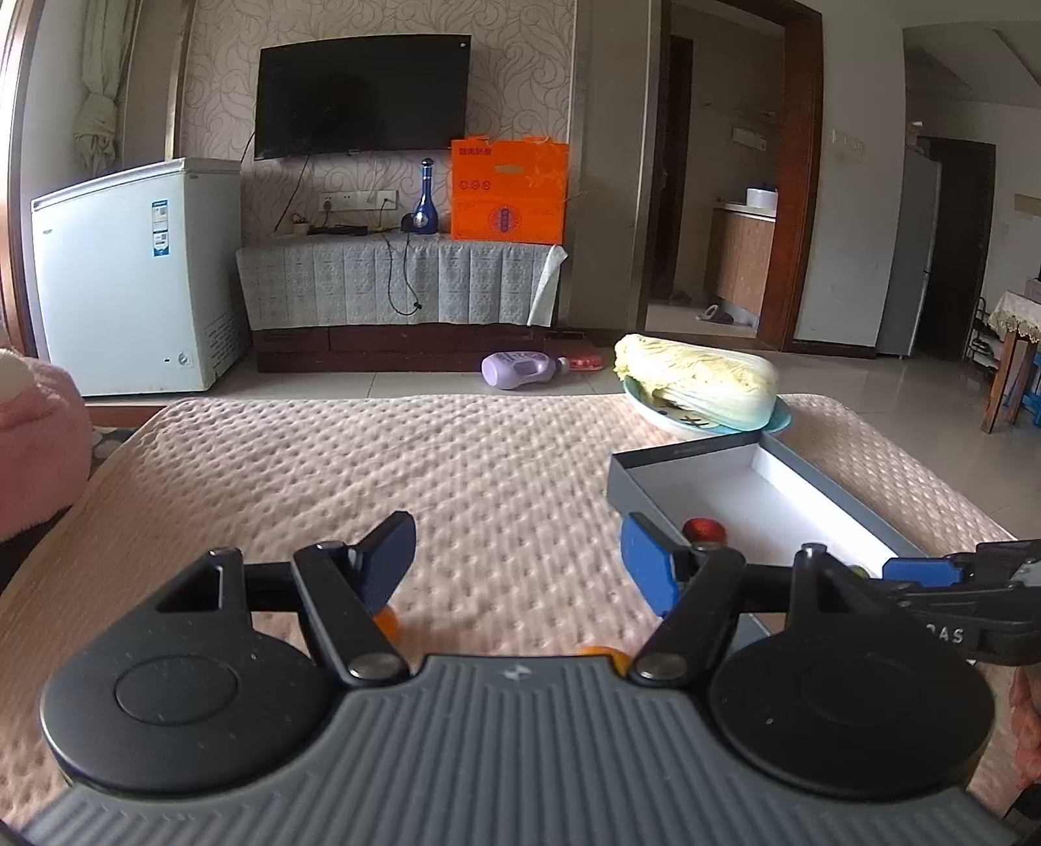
Depth estimate for the red fruit seen at column 699, row 527, please. Answer: roughly 31.6cm
The cabbage width? Answer: roughly 7.3cm
Compute the depth of the blue plate in camera coordinates. Answer: roughly 45.9cm
What's the depth of the cabbage in this frame? Answer: roughly 48.8cm
